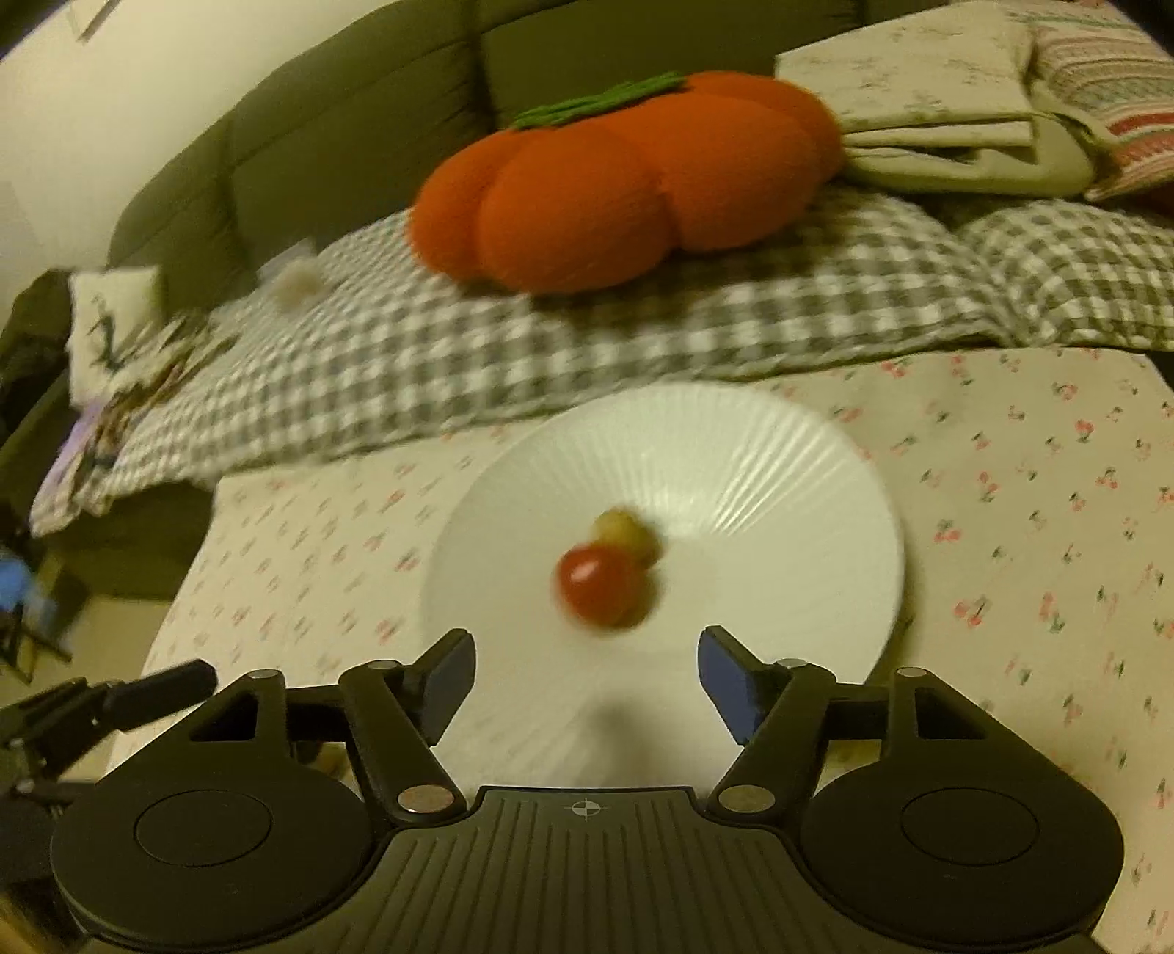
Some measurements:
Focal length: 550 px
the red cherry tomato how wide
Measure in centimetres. about 3.9 cm
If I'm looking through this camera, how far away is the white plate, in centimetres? about 23.8 cm
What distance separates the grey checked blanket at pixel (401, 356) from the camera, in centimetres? about 39.2 cm
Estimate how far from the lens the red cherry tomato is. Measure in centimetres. about 23.6 cm
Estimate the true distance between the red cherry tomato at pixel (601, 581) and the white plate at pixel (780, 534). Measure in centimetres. about 8.4 cm
